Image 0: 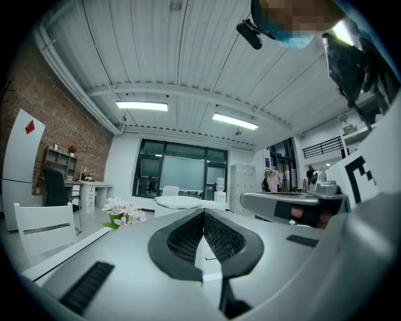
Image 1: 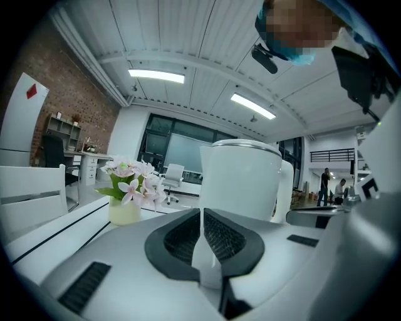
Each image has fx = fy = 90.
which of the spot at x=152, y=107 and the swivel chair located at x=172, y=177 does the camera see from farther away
Of the spot at x=152, y=107 and the swivel chair located at x=172, y=177, the one with the larger depth is the spot at x=152, y=107.
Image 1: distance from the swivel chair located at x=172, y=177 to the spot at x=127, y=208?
The swivel chair located at x=172, y=177 and the spot at x=127, y=208 are 2.35 metres apart.
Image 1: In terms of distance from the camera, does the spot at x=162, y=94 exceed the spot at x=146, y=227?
yes
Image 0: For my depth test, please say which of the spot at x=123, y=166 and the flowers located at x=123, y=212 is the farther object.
When the spot at x=123, y=166 and the flowers located at x=123, y=212 are compared by camera distance, the farther is the spot at x=123, y=166.
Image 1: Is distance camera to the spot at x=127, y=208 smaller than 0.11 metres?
no
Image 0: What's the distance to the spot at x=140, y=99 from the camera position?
The depth at the spot at x=140, y=99 is 1.82 metres.
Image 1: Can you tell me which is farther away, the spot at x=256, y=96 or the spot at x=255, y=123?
Checking the spot at x=256, y=96 against the spot at x=255, y=123, the farther from the camera turns out to be the spot at x=255, y=123.
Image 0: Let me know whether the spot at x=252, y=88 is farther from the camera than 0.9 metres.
yes
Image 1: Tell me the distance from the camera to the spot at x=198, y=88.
Looking through the camera, the spot at x=198, y=88 is about 2.01 metres away.
